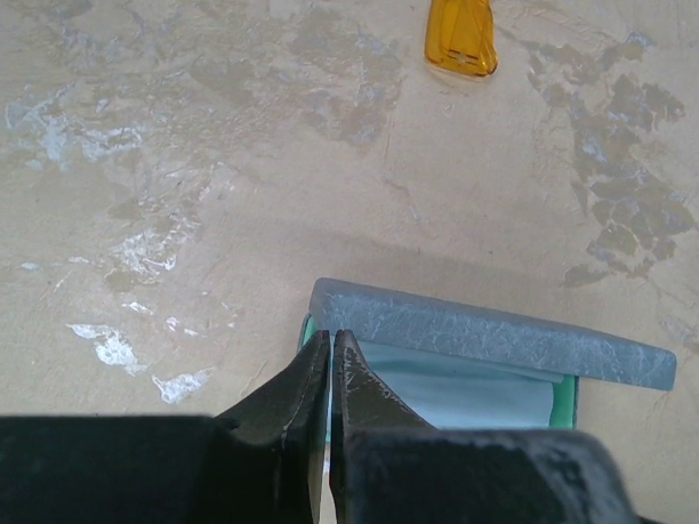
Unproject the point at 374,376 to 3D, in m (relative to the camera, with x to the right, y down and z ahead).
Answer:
(0.006, 0.027, 0.104)

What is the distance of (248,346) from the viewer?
237mm

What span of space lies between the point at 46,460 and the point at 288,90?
10.24 inches

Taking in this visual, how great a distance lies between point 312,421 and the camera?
81mm

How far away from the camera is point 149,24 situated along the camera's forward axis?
255 mm

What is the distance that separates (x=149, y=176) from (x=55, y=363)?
0.347 ft

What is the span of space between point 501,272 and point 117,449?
263mm

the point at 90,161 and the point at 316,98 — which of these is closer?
the point at 90,161

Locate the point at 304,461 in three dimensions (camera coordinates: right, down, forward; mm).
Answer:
(-7, 30, 67)

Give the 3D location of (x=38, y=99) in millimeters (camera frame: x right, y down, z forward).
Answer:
(-166, -86, 237)

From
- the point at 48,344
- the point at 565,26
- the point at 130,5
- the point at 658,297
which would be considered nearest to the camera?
the point at 48,344

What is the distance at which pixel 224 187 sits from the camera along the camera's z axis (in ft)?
0.814

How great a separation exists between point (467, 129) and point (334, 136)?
8.7 centimetres

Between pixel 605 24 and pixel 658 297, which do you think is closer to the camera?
pixel 658 297

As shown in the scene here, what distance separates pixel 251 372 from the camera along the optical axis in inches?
9.27

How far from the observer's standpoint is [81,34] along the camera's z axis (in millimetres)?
247

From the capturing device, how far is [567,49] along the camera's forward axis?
1.010ft

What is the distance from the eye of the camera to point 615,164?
299mm

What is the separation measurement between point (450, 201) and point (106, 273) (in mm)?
197

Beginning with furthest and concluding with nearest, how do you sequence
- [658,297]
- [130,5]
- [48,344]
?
[658,297] → [130,5] → [48,344]

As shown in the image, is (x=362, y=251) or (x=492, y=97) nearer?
(x=362, y=251)

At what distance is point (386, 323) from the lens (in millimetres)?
158

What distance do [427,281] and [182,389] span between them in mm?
146
